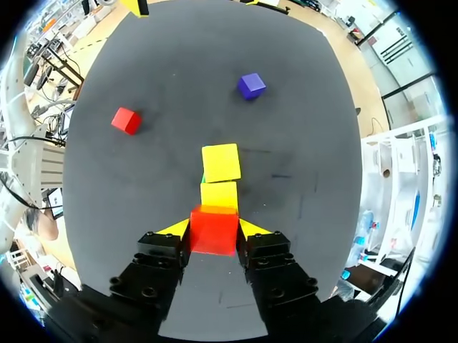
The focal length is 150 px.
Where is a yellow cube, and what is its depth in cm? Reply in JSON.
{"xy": [222, 166], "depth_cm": 12.4}
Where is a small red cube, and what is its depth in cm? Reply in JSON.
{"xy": [126, 119], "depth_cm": 17.6}
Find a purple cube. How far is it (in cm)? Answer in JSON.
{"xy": [250, 86], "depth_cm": 19.7}
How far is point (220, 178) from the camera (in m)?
0.123
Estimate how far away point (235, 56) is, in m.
0.230
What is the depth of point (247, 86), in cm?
19.8
